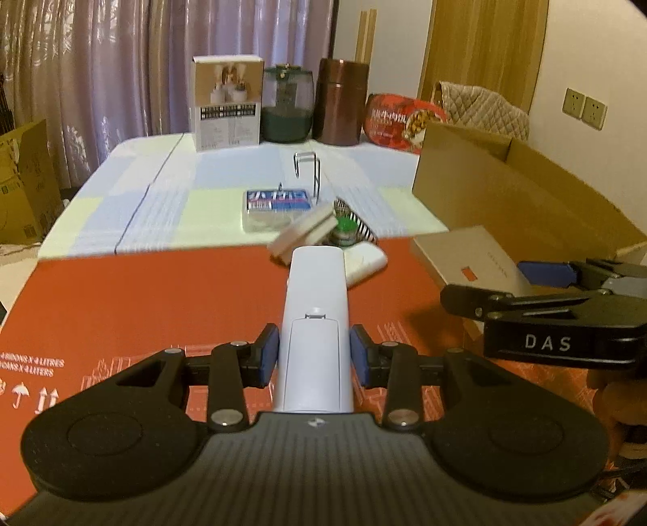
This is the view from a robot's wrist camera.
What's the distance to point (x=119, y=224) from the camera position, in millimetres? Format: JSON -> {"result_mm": 332}
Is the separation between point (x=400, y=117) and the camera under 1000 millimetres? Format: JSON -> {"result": true}
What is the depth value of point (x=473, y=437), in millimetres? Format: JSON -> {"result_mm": 49}
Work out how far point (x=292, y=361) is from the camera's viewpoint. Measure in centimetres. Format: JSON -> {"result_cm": 13.5}
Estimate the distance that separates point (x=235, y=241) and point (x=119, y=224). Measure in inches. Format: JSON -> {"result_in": 6.5}
